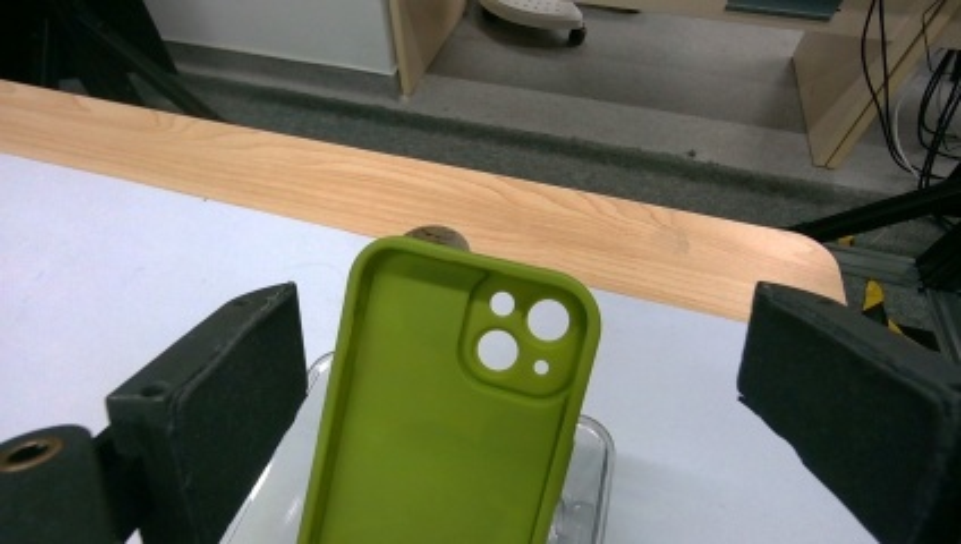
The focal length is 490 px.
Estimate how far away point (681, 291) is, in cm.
29.4
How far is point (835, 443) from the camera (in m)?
0.074
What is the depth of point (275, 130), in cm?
142.5
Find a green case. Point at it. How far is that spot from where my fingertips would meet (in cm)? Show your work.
Where the fingertips would meet: pixel (518, 300), depth ≈ 11.2 cm
Green case: pixel (445, 438), depth ≈ 15.5 cm
Ahead = object depth − fingertip depth = 15.5 − 11.2 = 4.3 cm
Right of the fingertips ≈ -1.9 cm
Down from the fingertips ≈ 4.6 cm
Distance = √(ahead² + right² + down²) = √(4.3² + (-1.9)² + 4.6²) = 6.6 cm
